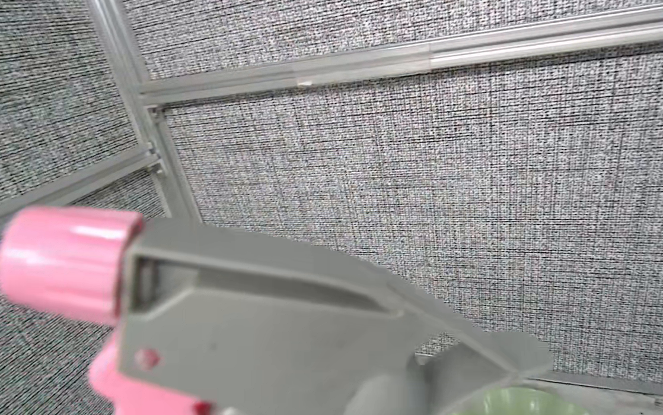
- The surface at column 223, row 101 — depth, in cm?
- About 66.6 cm.
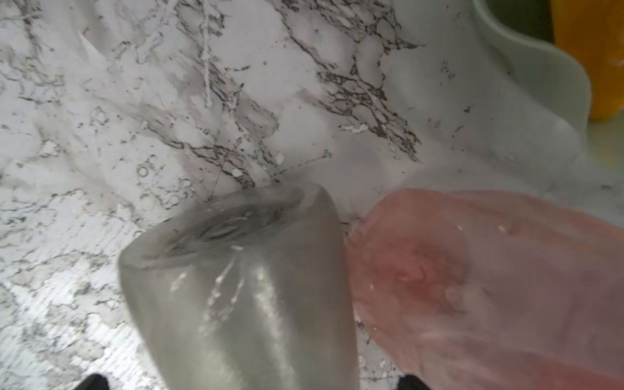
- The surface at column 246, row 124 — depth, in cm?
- About 17.0 cm.
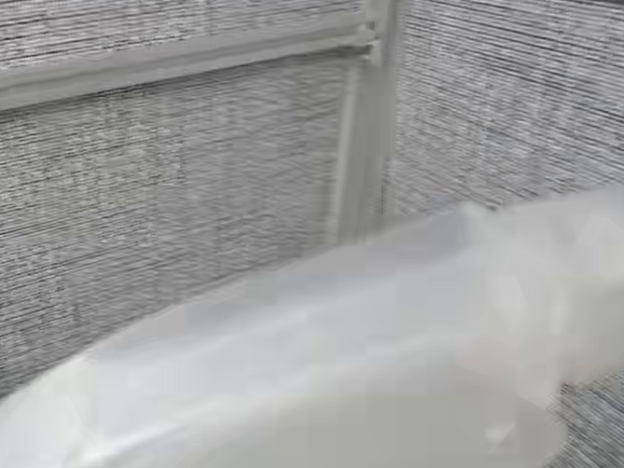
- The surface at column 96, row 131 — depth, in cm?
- About 62.3 cm.
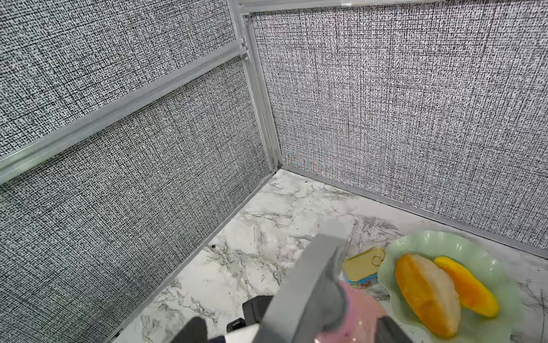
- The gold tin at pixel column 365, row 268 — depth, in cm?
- About 52.7 cm.
